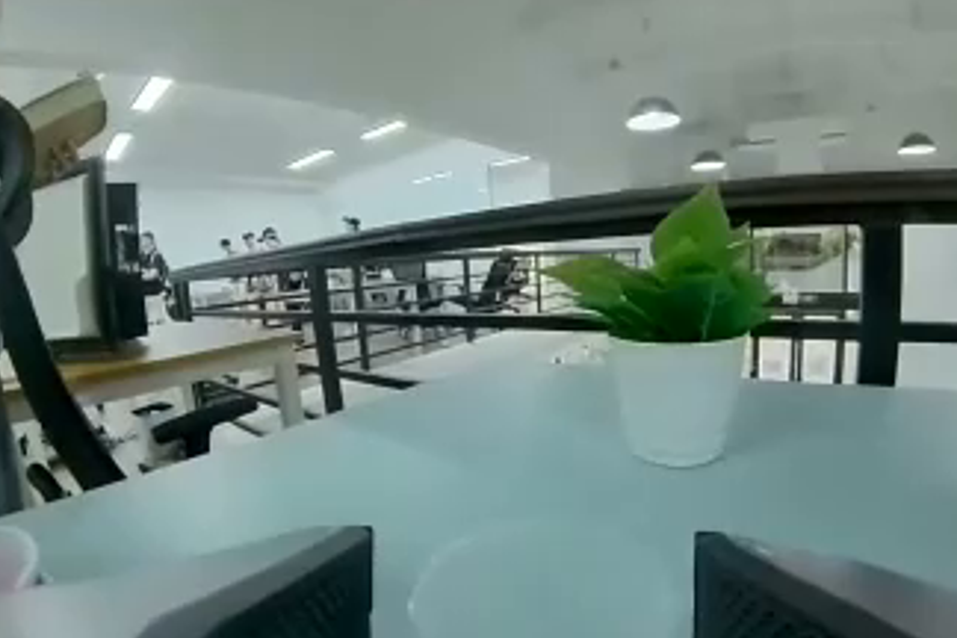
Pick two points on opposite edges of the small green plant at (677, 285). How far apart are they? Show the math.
Real span ≈ 12.3 cm
Edge pixels: (606, 322), (748, 249)
Span in the image = sqrt((748 - 606)^2 + (322 - 249)^2) = 160 px
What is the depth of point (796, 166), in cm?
533.2
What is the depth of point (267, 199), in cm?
508.4
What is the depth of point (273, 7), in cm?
240.3
